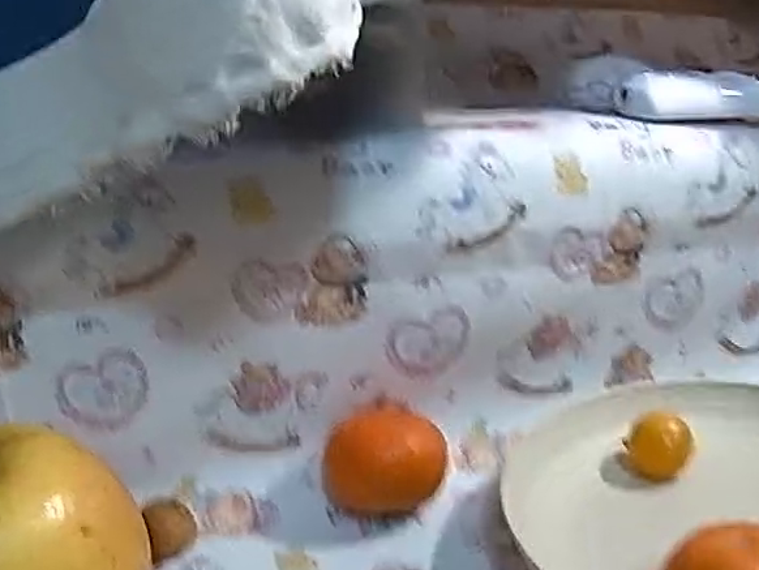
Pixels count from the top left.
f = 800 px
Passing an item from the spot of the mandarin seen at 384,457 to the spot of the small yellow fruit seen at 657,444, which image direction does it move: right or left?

Right

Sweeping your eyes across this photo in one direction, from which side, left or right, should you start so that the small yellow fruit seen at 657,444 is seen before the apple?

Right

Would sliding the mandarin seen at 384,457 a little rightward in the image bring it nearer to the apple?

No

